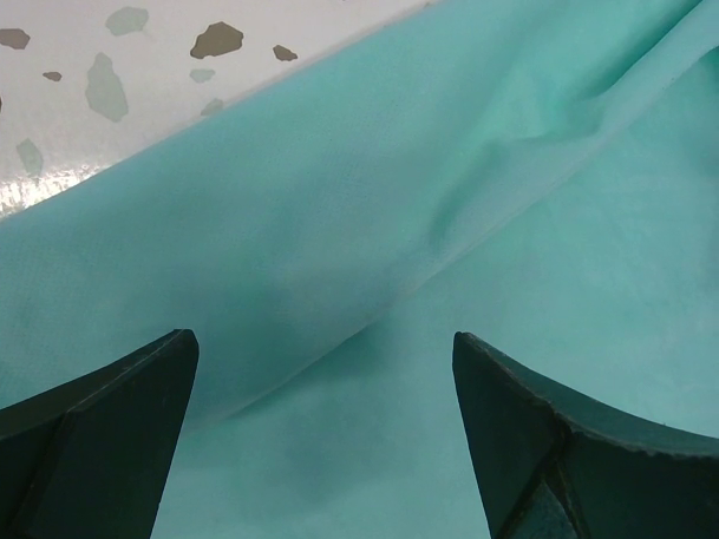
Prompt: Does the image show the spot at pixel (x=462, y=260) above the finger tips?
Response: Yes.

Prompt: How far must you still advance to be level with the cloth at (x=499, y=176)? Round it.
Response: Roughly 3in.

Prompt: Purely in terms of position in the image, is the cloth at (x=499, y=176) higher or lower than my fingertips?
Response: Higher.

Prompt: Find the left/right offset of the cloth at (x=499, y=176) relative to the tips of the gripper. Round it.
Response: Right: 3in.

